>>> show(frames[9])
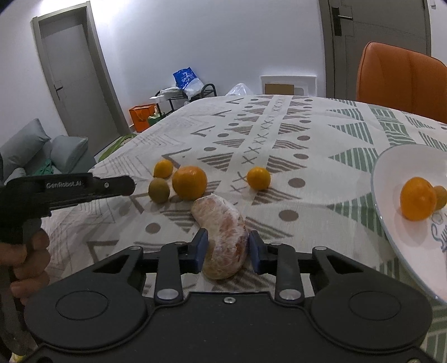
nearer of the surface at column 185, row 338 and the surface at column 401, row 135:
the surface at column 185, row 338
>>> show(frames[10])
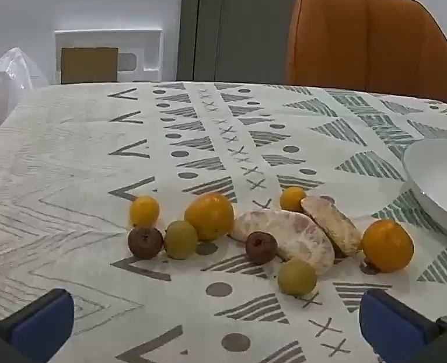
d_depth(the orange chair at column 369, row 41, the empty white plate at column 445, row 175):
477 mm
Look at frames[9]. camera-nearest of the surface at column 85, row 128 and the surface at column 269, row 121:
the surface at column 269, row 121
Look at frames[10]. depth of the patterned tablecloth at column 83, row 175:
398 mm
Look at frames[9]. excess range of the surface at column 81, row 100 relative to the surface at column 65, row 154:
720 mm
